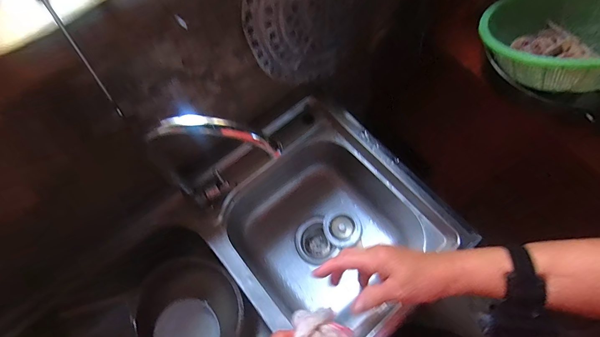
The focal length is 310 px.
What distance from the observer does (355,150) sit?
0.626m

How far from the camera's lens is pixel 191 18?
1.231 feet

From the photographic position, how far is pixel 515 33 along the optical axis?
665 millimetres

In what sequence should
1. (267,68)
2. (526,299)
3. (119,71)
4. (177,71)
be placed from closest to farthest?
(526,299) → (119,71) → (177,71) → (267,68)

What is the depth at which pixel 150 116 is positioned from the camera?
0.429 m

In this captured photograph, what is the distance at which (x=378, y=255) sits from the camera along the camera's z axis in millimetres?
361

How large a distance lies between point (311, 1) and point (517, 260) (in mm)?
428

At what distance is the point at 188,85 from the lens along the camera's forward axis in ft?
1.457

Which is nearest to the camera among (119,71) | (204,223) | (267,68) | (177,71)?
(119,71)

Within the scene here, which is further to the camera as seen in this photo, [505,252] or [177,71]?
[177,71]

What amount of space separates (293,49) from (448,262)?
389 mm

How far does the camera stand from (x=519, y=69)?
21.26 inches

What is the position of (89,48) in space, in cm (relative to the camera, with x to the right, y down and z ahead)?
(-21.8, -12.5, 31.8)

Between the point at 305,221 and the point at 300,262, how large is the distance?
96 millimetres

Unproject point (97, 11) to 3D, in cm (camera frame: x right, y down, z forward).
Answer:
(-20.0, -15.5, 30.3)

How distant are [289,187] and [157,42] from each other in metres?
0.453

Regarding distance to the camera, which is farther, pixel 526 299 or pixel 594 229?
pixel 594 229

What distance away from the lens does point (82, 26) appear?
301 millimetres

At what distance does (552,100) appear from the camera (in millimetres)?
524

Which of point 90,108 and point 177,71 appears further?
point 177,71

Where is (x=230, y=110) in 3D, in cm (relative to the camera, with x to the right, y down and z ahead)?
(-13.0, -10.8, 57.0)

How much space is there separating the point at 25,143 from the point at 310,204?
1.737 ft

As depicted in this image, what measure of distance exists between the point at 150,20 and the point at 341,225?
54.5 centimetres
